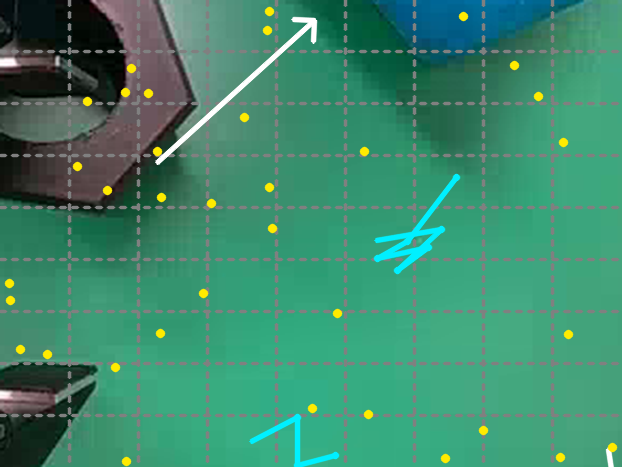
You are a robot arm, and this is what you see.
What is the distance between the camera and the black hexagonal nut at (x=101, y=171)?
The black hexagonal nut at (x=101, y=171) sits about 0.143 meters away.
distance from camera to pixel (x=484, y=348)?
0.281 meters.
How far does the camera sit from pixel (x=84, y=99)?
I'd estimate 0.184 meters.
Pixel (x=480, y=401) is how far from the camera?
Depth: 0.280 meters.
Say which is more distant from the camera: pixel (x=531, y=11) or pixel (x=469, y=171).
The more distant is pixel (x=469, y=171).
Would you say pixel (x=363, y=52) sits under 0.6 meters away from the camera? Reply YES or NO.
YES
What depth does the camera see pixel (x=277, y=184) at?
The depth is 0.224 meters.
